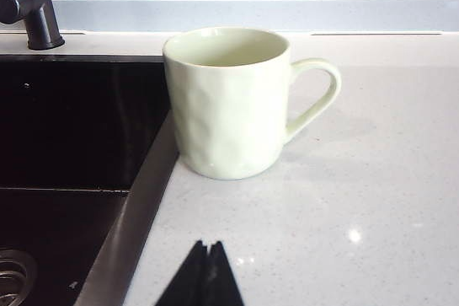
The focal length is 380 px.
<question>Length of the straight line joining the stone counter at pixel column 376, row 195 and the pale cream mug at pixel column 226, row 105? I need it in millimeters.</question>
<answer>approximately 121 millimeters</answer>
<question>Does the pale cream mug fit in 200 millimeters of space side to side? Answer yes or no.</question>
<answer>yes</answer>
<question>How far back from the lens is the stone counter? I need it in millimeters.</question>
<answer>approximately 264 millimeters</answer>
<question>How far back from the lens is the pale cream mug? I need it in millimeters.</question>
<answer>approximately 242 millimeters</answer>
